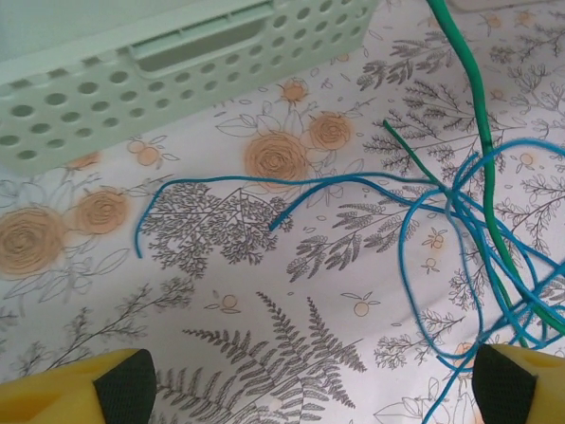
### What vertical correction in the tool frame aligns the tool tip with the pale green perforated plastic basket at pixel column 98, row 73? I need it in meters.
up 0.063 m

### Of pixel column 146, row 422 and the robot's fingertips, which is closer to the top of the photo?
the robot's fingertips

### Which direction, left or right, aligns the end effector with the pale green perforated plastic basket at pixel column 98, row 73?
left

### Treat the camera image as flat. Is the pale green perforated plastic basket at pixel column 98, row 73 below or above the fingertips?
above

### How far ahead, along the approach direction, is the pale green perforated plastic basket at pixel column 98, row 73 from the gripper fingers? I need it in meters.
0.110 m

